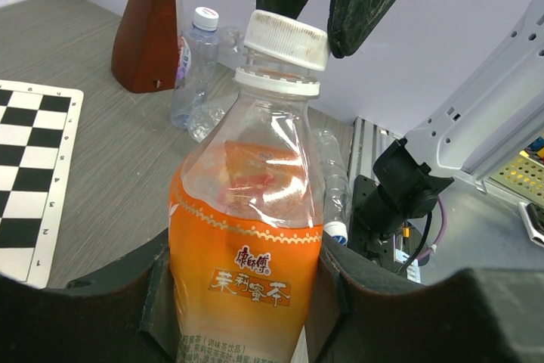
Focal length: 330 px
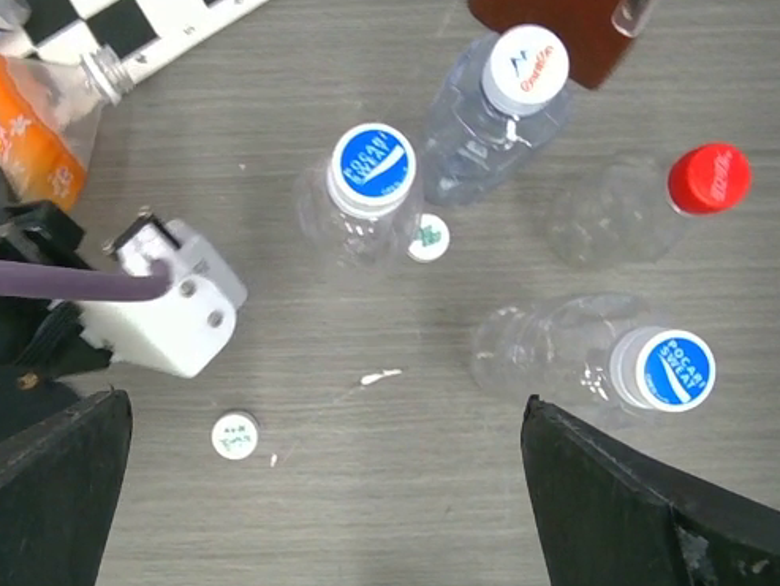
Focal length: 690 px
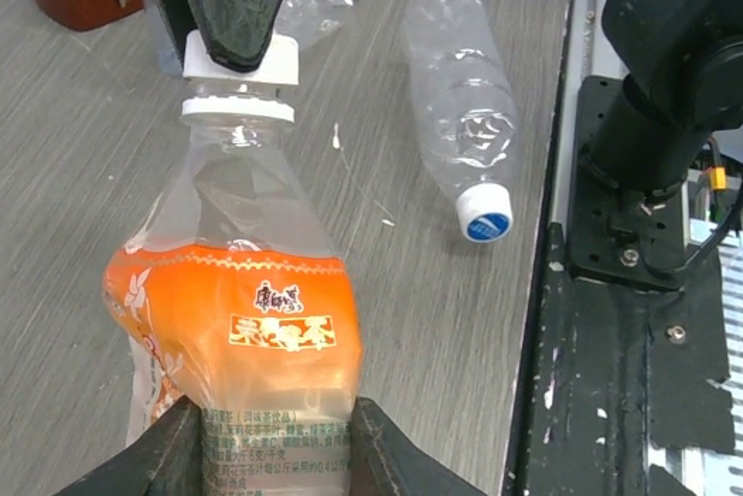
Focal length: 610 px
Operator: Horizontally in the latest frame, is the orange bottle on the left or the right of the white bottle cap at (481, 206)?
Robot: Left.
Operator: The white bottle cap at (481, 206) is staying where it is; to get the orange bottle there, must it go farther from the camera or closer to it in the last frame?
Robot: Farther.
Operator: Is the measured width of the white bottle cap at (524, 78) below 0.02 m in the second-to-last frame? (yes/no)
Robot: No.
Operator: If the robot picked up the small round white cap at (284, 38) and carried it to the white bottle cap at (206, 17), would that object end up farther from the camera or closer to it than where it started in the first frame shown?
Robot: Farther.
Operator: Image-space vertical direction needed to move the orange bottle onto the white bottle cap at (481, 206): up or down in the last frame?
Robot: Up.
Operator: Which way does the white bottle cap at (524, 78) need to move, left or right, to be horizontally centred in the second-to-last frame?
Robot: Left.
